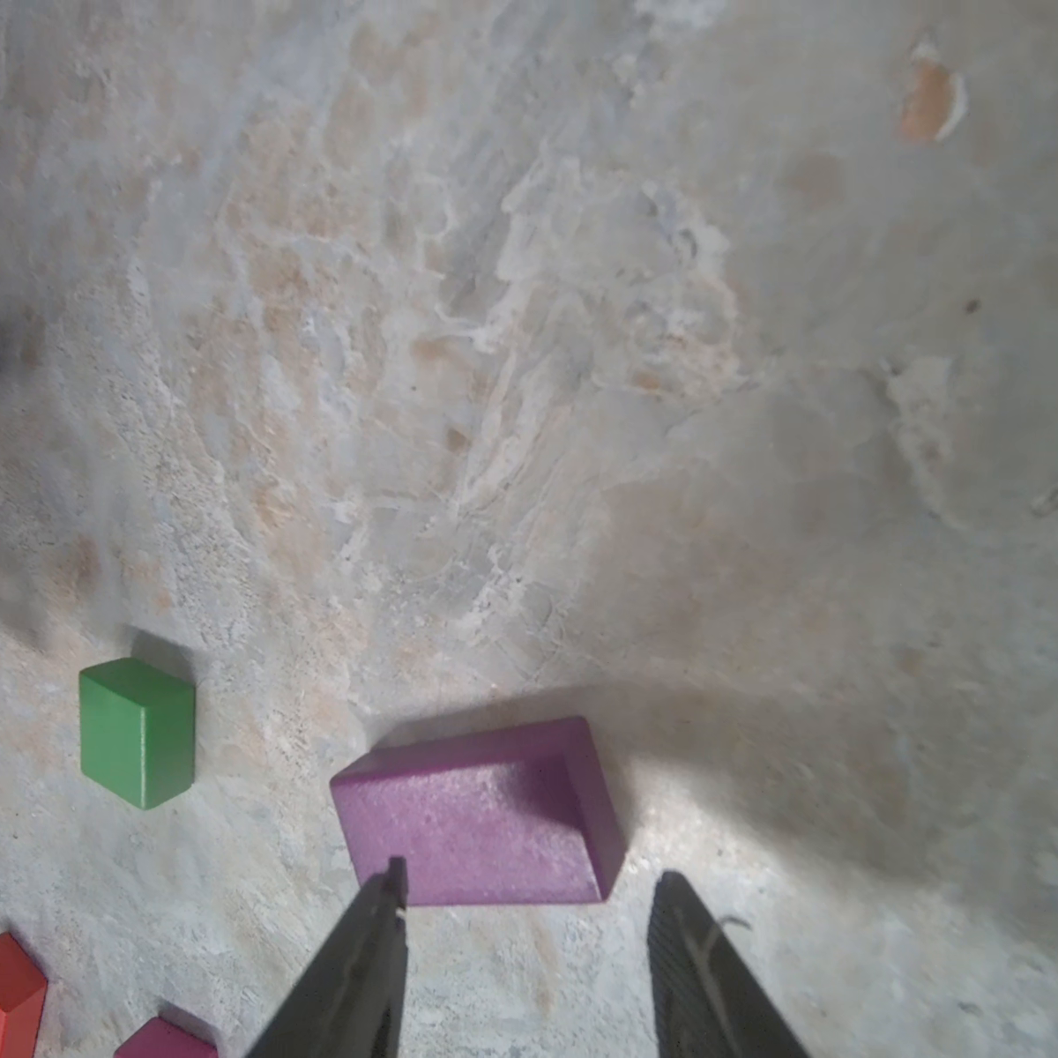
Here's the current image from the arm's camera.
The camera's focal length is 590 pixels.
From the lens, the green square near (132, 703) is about 16.2 cm away.
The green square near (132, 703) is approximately 3.2 cm in width.
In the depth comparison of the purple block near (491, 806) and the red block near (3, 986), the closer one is the purple block.
